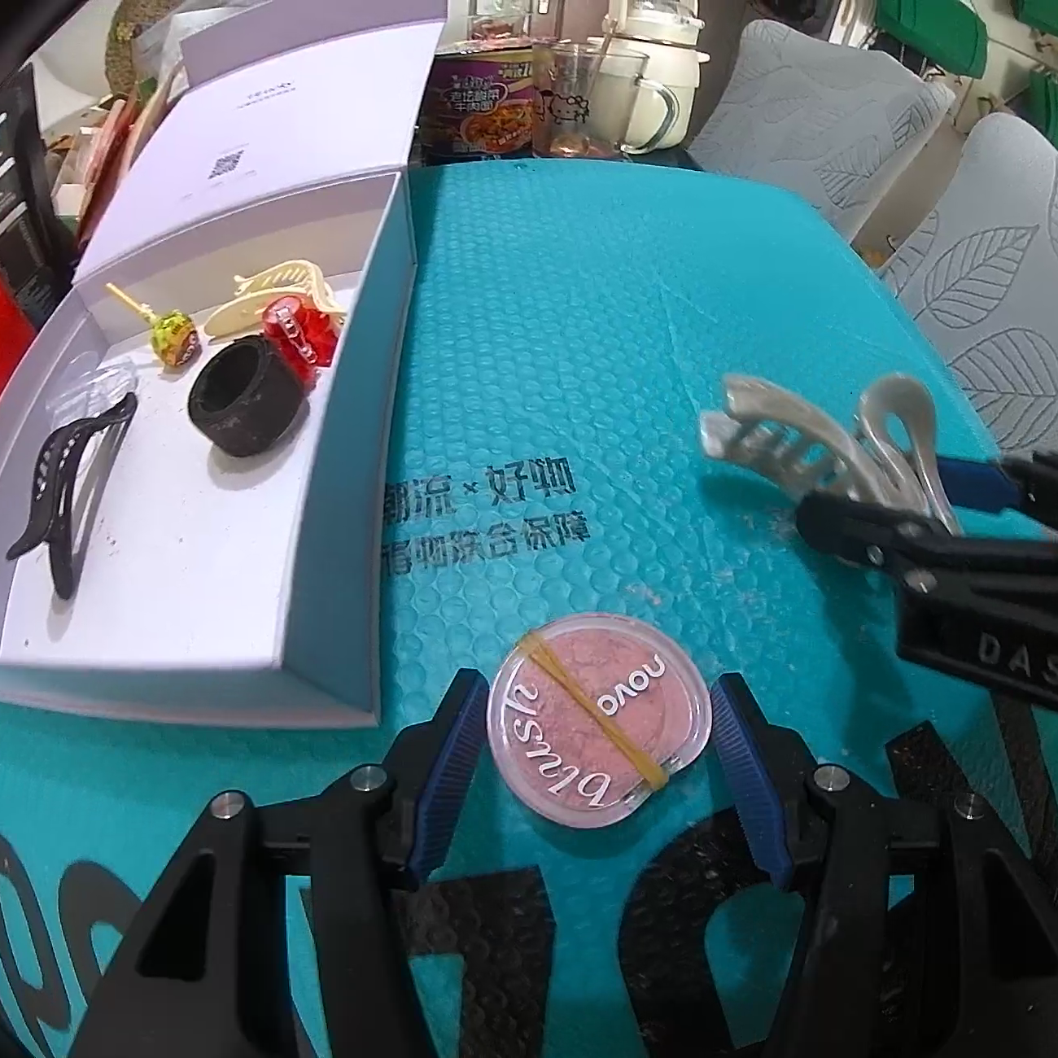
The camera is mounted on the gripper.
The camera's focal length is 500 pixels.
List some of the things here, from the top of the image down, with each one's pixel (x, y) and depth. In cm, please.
1. black cylindrical ring: [247, 396], 13.3 cm
2. round pink blush compact: [553, 755], 10.7 cm

